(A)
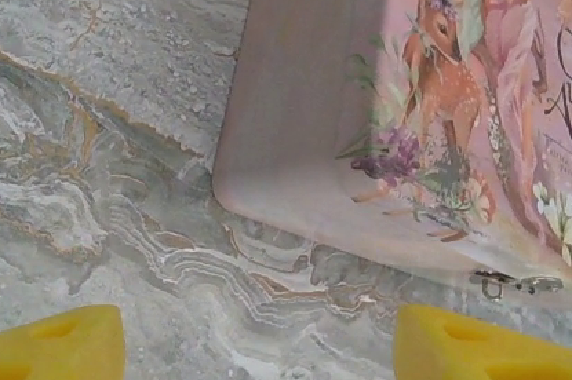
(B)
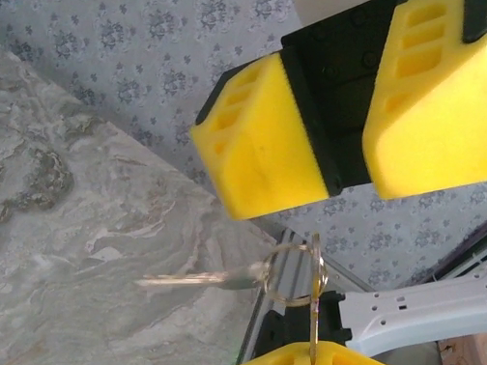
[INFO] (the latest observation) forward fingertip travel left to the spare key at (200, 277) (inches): 13.5
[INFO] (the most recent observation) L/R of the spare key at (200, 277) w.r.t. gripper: left
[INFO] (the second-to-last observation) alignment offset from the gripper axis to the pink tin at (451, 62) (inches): right: 2.7, up: 0.4
